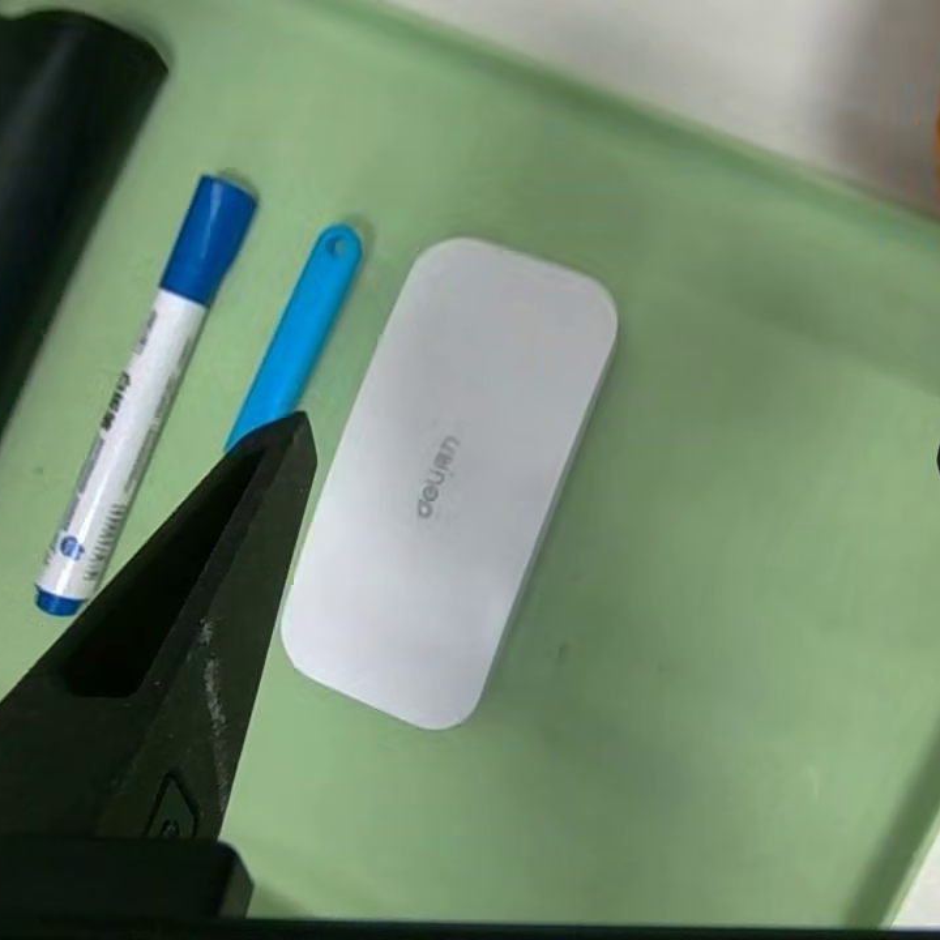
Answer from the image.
The smooth white case at <477, 393> — how wide is it in reality in cm? No need to be exact.
Answer: Probably around 6cm.
Quick one: depth of the smooth white case at <477, 393> in cm? No need to be exact.
Answer: It's 23cm away.
Longest side of the smooth white case at <477, 393> — how long in cm? No need to be exact.
Answer: About 13cm.
